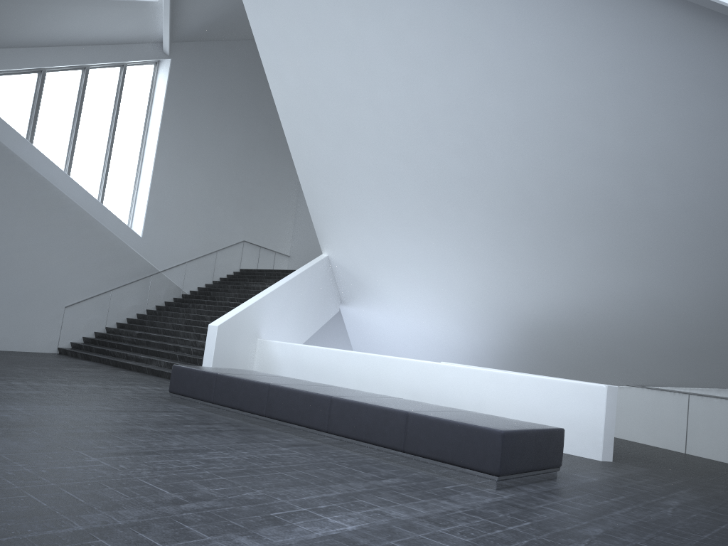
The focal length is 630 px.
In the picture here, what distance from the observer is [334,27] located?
1169 centimetres

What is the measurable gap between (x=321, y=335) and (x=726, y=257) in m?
17.7

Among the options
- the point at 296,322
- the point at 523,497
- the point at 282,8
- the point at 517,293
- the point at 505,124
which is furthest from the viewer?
the point at 296,322

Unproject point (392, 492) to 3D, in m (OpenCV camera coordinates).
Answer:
(0.25, 1.89, 5.44)

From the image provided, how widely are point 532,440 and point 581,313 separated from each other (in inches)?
253

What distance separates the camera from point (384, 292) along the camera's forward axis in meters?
17.6

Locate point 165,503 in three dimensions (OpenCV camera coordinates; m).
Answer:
(-1.34, 1.56, 4.26)

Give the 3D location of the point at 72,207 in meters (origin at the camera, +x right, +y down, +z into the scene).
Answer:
(-7.99, -1.80, 17.26)

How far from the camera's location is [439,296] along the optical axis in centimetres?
1567

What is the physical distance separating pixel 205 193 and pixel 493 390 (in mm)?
14850

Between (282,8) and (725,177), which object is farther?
(282,8)

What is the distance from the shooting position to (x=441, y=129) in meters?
11.6

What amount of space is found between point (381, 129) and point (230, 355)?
5.68m

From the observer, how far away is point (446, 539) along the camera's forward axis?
13.9ft

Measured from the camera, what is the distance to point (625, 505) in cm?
614

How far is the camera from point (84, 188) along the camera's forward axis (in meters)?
18.3

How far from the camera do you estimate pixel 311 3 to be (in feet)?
38.4

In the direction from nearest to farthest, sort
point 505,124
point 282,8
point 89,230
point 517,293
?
point 505,124 < point 282,8 < point 517,293 < point 89,230

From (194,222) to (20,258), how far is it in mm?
6600

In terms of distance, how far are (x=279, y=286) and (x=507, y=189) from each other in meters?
6.39

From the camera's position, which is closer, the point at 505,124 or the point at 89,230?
the point at 505,124

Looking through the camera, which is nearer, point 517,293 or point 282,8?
point 282,8

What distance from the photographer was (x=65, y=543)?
331 centimetres
